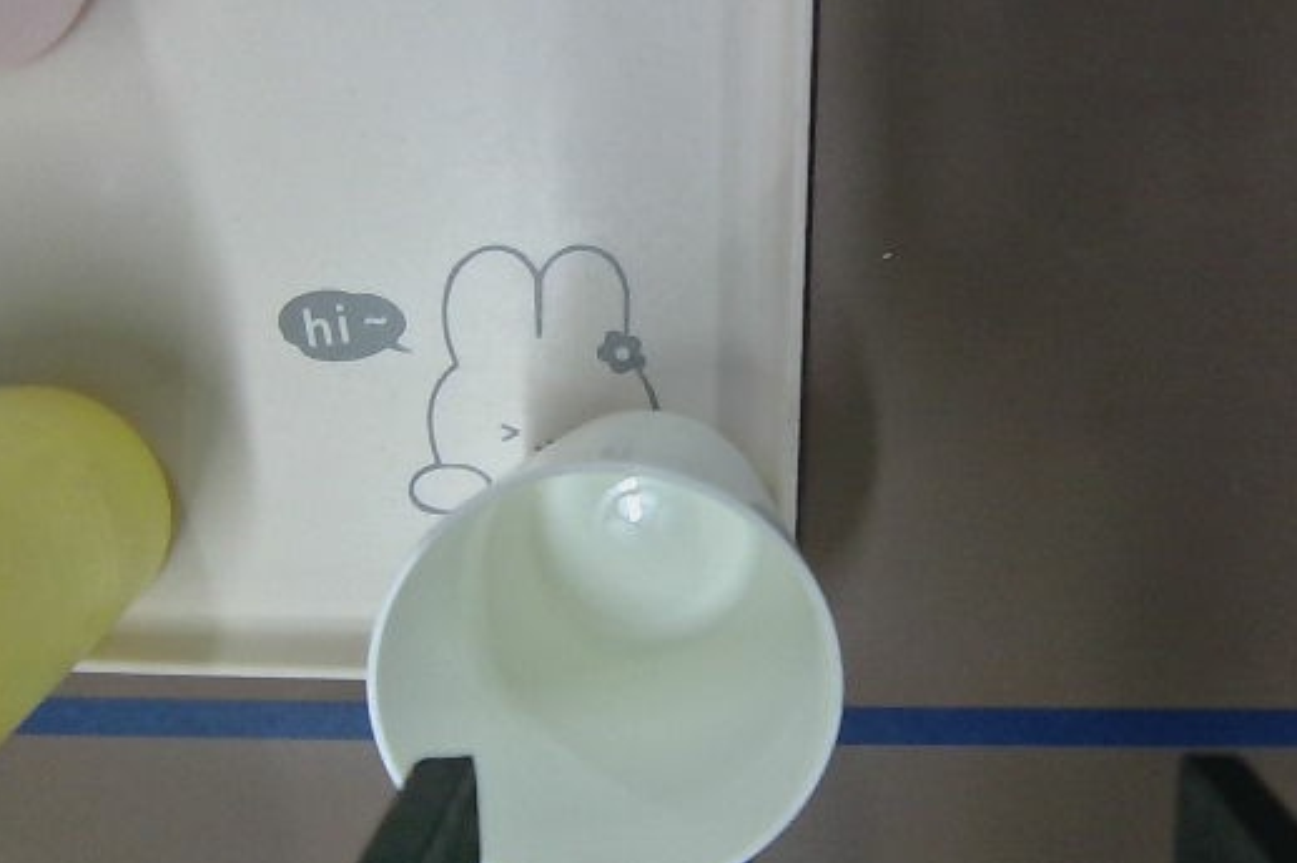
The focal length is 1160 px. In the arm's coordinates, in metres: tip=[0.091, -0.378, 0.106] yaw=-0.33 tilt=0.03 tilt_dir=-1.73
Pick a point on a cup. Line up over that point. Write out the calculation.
Cup: pixel (610, 633)
Where the gripper would land: (826, 695)
Gap right in the image ≈ -0.046 m
Gap up in the image ≈ -0.021 m (measured parallel to the ground, though from here the point appears above the landing spot)
Image right, in the arm's axes = (cos(yaw), sin(yaw)) = (cos(-0.33), sin(-0.33)) = (0.946, -0.324)
Image up, in the arm's axes = (-sin(yaw), cos(yaw)) = (0.324, 0.946)
Move = gap right × image right + gap up × image up = -0.046 × (0.946, -0.324) + (-0.021) × (0.324, 0.946) = (-0.050, -0.005) m
Goal = tip + move = (0.091, -0.378) + (-0.050, -0.005) = (0.041, -0.383) m
Distance to move = √((-0.050)² + (-0.005)²) = 0.050 m
Lined up before moving (within 0.02 m)? 0.050 ≥ 0.02, so no
